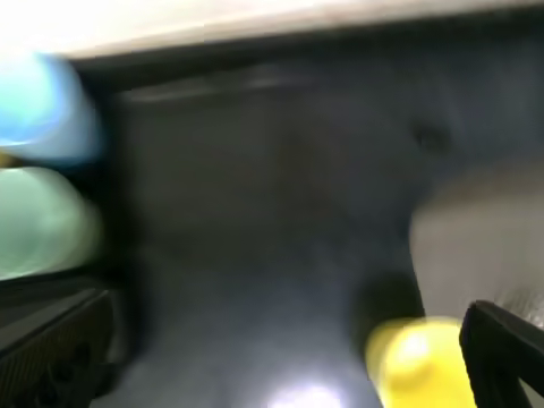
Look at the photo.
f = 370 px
Would you say the end effector should go up or down, in its camera view, to point directly at the blue cup at (28,115)? Answer in a sentence.
To face the blue cup at (28,115) head-on, the arm should shift in its camera frame up.
Where does the green cup at (23,220) sit, left or right, with respect to the gripper? Answer in a sentence.
Relative to my fingers, the green cup at (23,220) is on my left.
How far in the gripper's pointing direction does the blue cup at (28,115) lie beyond the fingertips? Answer in a sentence.
To be level with the blue cup at (28,115), the gripper must still advance 17.8 centimeters.
